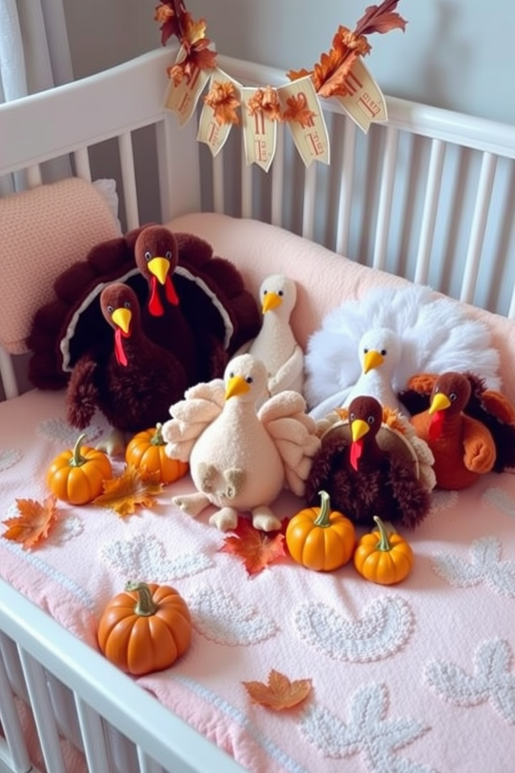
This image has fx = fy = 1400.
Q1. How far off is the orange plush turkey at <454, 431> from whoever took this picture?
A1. 1.8 meters.

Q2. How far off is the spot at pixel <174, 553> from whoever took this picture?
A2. 1.7 meters.

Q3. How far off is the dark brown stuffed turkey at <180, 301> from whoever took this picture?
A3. 2.0 meters.

